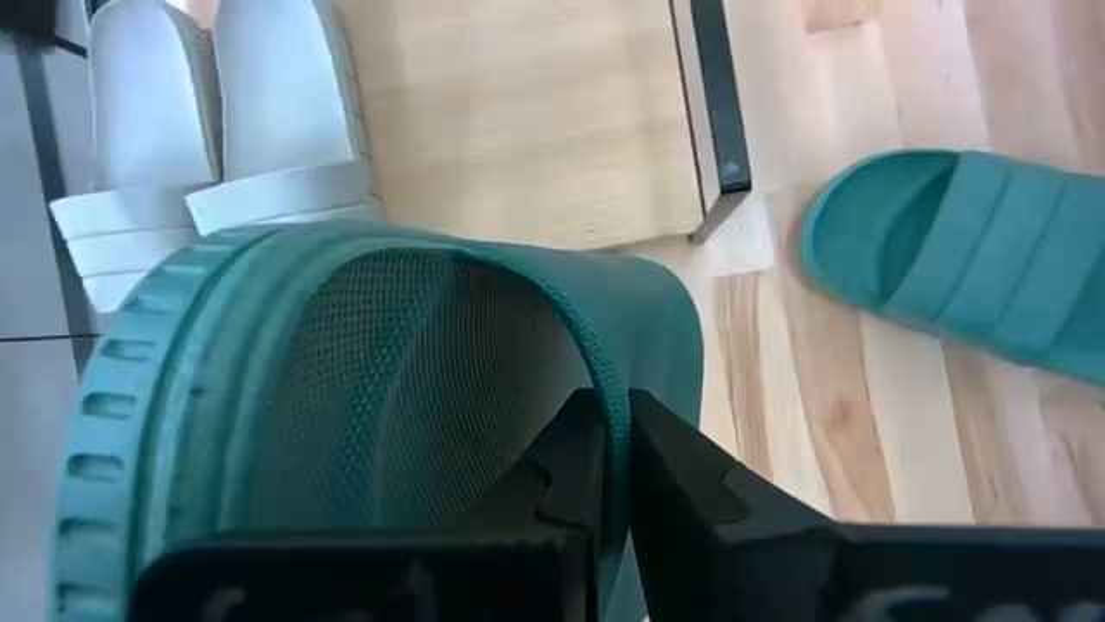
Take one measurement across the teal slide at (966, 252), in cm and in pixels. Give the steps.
True size ~ 10.0 cm
Opposite edges: (944, 336), (992, 155)
Size in pixels = sqrt((992 - 944)**2 + (336 - 155)**2) = 187 px
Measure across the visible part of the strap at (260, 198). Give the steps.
True size ~ 9.8 cm
Opposite edges: (192, 212), (371, 178)
Size in pixels = sqrt((371 - 192)**2 + (212 - 178)**2) = 182 px
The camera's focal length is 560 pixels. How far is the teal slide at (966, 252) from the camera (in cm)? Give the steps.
Depth = focal length * true size / size in pixels = 560 * 10.0 / 187 = 29.9 cm
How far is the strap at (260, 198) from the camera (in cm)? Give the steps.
Depth = focal length * true size / size in pixels = 560 * 9.8 / 182 = 30.2 cm
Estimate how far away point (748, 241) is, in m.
0.361
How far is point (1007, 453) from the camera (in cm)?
33.8
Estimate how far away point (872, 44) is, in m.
0.344
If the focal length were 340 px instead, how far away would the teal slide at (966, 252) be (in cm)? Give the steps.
Depth = focal length * true size / size in pixels = 340 * 10.0 / 187 = 18.2 cm
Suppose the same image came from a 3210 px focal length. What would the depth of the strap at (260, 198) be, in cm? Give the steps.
Depth = focal length * true size / size in pixels = 3210 * 9.8 / 182 = 172.8 cm
